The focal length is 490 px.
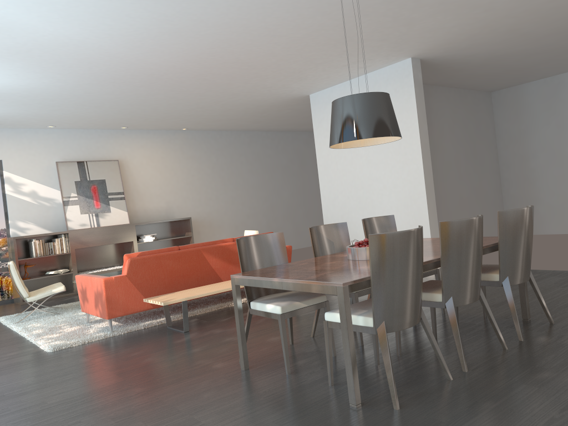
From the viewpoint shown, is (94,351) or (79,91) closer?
(94,351)

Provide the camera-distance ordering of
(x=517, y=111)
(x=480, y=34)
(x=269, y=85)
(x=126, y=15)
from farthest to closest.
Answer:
(x=517, y=111) > (x=269, y=85) > (x=480, y=34) > (x=126, y=15)

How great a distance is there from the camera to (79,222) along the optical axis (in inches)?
368

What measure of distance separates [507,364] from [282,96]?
662 cm

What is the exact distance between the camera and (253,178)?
12.4m

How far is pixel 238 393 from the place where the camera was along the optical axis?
3.20m

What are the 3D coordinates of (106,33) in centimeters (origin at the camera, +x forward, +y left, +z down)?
(505, 182, -180)

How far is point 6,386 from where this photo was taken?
389cm

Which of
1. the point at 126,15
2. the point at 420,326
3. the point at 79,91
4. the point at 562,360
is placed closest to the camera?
the point at 562,360

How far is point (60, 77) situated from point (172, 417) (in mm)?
5032

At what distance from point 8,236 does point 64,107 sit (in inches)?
109

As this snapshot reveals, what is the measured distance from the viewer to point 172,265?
5628 millimetres

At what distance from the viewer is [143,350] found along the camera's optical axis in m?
4.54

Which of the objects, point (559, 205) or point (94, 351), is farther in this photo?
point (559, 205)

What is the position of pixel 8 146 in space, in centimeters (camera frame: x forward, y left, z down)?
(897, 503, -114)

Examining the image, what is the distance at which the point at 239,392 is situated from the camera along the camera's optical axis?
3.22m

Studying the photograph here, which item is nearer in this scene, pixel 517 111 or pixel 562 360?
pixel 562 360

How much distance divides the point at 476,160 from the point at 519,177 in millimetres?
1113

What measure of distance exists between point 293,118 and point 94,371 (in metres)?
8.17

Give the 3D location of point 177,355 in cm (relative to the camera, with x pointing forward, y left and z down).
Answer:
(425, 92, 127)

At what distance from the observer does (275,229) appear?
12.7m

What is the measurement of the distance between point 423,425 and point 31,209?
8.65 meters

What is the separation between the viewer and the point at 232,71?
695 centimetres
